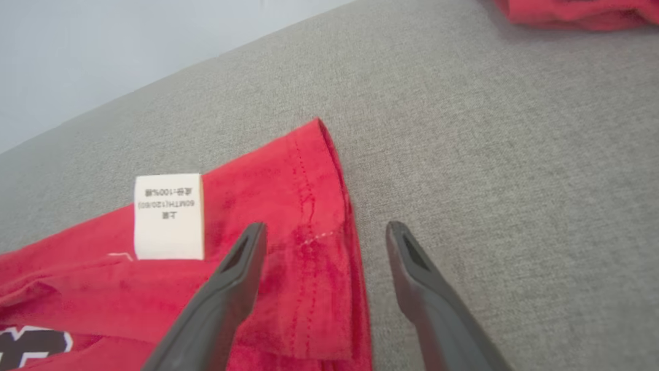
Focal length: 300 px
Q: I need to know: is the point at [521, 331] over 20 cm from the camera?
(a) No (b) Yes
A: a
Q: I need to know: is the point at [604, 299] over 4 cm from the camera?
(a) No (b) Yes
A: b
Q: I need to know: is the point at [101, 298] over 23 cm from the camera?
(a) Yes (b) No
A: b
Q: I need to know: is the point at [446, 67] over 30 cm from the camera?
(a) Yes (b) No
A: b
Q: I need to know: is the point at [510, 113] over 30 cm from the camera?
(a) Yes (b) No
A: b
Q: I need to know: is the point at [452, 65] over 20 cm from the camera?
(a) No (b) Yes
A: a
